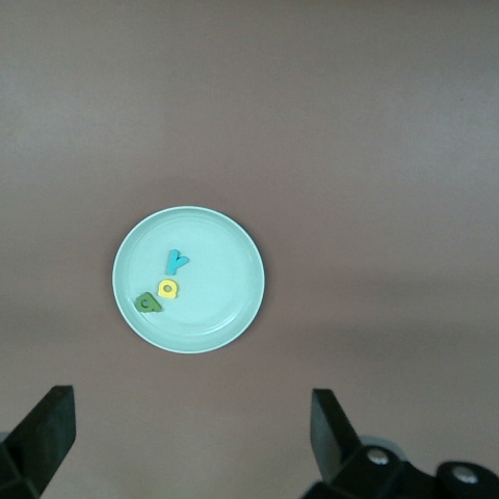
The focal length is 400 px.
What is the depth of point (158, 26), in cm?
49.5
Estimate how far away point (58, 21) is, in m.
0.496
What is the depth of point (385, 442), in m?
0.584
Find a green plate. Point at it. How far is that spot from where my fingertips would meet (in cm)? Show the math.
Where the fingertips would meet: at (196, 397), depth: about 16.4 cm
Green plate: at (220, 281), depth: about 54.5 cm
Ahead = object depth - fingertip depth = 54.5 - 16.4 = 38.1 cm
Right of the fingertips: about 0.8 cm
Down from the fingertips: about -1.9 cm
Total distance = sqrt(ahead^2 + right^2 + down^2) = sqrt(38.1^2 + 0.8^2 + (-1.9)^2) = 38.2 cm
